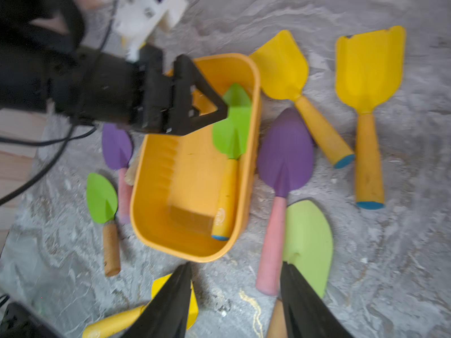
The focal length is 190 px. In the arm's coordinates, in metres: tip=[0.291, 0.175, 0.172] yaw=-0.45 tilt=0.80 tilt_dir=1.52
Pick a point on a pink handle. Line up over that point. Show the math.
Pink handle: pixel (274, 241)
Going straight down, the gripper lands at: (283, 244)
Gap right in the image ≈ -0.010 m
Gap up in the image ≈ 0.003 m
Image right, in the arm's axes = (cos(yaw), sin(yaw)) = (cos(-0.45), sin(-0.45)) = (0.900, -0.435)
Image up, in the arm's axes = (-sin(yaw), cos(yaw)) = (0.435, 0.900)
Move = gap right × image right + gap up × image up = -0.010 × (0.900, -0.435) + 0.003 × (0.435, 0.900) = (-0.008, 0.007) m
New position = tip + move = (0.291, 0.175) + (-0.008, 0.007) = (0.283, 0.182) m
Distance to move = √((-0.008)² + 0.007²) = 0.011 m
Already lined up (within 0.02 m)? 0.011 < 0.02, so yes
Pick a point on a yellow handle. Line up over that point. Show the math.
Yellow handle: pixel (337, 150)
Going straight down, the gripper lands at: (283, 244)
Gap right in the image ≈ 0.068 m
Gap up in the image ≈ 0.097 m
Image right, in the arm's axes = (cos(yaw), sin(yaw)) = (cos(-0.45), sin(-0.45)) = (0.900, -0.435)
Image up, in the arm's axes = (-sin(yaw), cos(yaw)) = (0.435, 0.900)
Move = gap right × image right + gap up × image up = 0.068 × (0.900, -0.435) + 0.097 × (0.435, 0.900) = (0.103, 0.058) m
New position = tip + move = (0.291, 0.175) + (0.103, 0.058) = (0.394, 0.233) m
Distance to move = √(0.103² + 0.058²) = 0.118 m
Already lined up (within 0.02 m)? 0.118 ≥ 0.02, so no
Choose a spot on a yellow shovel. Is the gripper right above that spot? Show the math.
Yellow shovel: pixel (369, 53)
Going straight down, the gripper lands at: (283, 244)
Gap right in the image ≈ 0.118 m
Gap up in the image ≈ 0.215 m
Image right, in the arm's axes = (cos(yaw), sin(yaw)) = (cos(-0.45), sin(-0.45)) = (0.900, -0.435)
Image up, in the arm's axes = (-sin(yaw), cos(yaw)) = (0.435, 0.900)
Move = gap right × image right + gap up × image up = 0.118 × (0.900, -0.435) + 0.215 × (0.435, 0.900) = (0.200, 0.142) m
New position = tip + move = (0.291, 0.175) + (0.200, 0.142) = (0.491, 0.317) m
Distance to move = √(0.200² + 0.142²) = 0.245 m
Lined up (within 0.02 m)? 0.245 ≥ 0.02, so no
